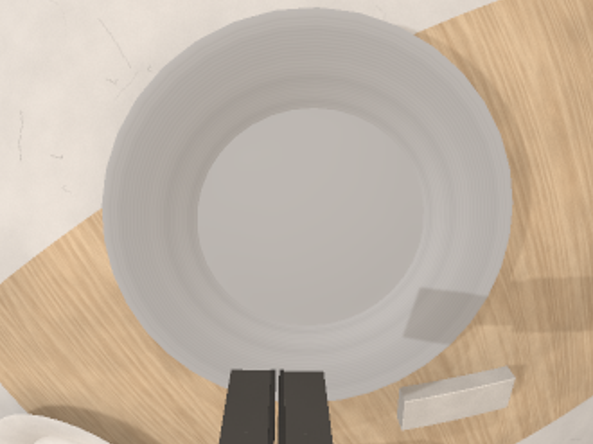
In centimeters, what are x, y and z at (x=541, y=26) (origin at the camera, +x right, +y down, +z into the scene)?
(11.6, -9.4, 14.8)

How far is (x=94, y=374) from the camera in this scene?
0.637 feet

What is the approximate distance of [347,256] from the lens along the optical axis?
0.571 ft

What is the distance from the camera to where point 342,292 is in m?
0.180

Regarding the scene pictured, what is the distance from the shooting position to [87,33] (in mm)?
142

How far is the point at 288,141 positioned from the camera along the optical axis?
0.158 meters

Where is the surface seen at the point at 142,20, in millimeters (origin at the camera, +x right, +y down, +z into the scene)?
(-62, -84, 142)

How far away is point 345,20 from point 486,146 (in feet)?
0.245

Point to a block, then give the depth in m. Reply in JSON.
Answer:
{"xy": [453, 398], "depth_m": 0.195}

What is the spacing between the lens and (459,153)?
0.154 m

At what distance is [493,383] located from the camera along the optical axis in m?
0.194

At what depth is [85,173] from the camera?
0.526ft

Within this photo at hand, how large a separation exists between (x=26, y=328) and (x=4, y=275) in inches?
1.30

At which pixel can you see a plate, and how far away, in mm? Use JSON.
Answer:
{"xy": [308, 202], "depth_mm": 166}
